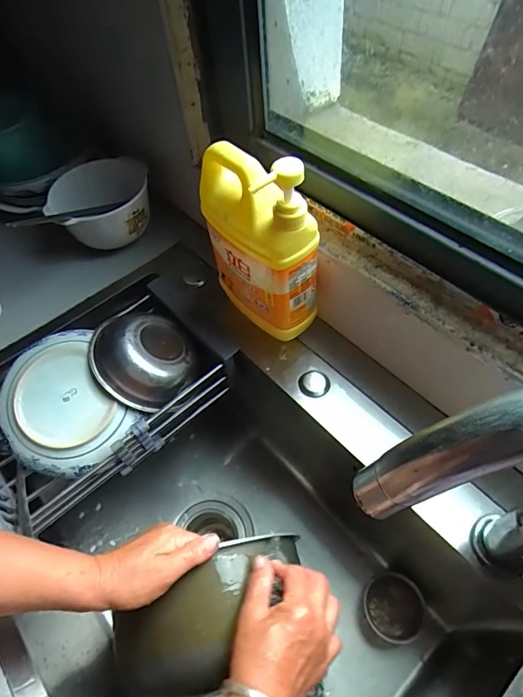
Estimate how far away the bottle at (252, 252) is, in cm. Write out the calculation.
Edge pixels: (238, 147), (285, 341)
True size ~ 23.3 cm
Size in pixels = sqrt((285 - 238)**2 + (341 - 147)**2) = 200 px
Focal length ~ 420 px
Distance from the camera = focal length * true size / size in pixels = 420 * 23.3 / 200 = 48.9 cm
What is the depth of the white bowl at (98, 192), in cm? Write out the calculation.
Edge pixels: (43, 207), (150, 207)
True size ~ 17.1 cm
Size in pixels = 150 - 43 = 107 px
Distance from the camera = focal length * true size / size in pixels = 420 * 17.1 / 107 = 67.1 cm
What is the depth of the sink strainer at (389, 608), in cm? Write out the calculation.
Edge pixels: (390, 571), (390, 644)
True size ~ 9.6 cm
Size in pixels = 644 - 571 = 73 px
Distance from the camera = focal length * true size / size in pixels = 420 * 9.6 / 73 = 55.2 cm
